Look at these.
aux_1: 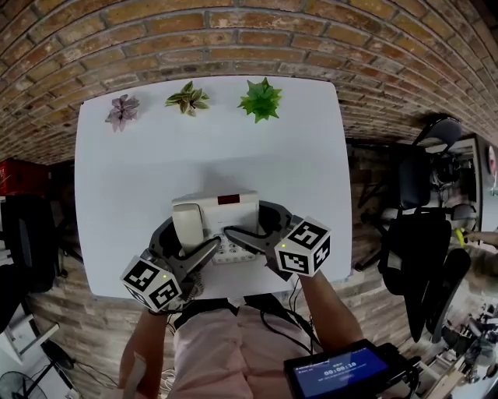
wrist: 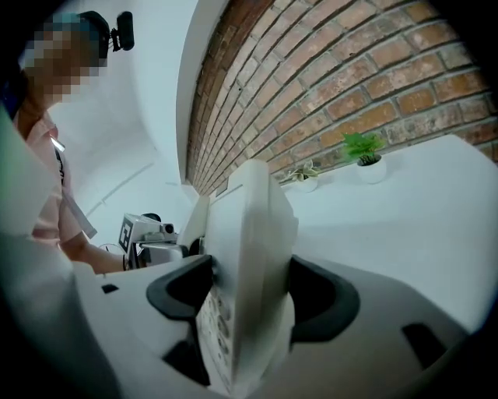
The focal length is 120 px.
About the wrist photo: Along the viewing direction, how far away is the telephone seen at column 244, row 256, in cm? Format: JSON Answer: {"value_cm": 6.0}
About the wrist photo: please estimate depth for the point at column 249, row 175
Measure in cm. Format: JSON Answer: {"value_cm": 7.1}
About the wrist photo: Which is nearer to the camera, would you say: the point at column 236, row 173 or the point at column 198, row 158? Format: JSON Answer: {"value": "point at column 236, row 173"}
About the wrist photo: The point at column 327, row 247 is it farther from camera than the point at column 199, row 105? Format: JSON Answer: {"value": false}
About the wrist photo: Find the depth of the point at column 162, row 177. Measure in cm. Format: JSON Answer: {"value_cm": 187.3}
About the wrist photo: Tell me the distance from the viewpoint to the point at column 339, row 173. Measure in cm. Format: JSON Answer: {"value_cm": 27.7}
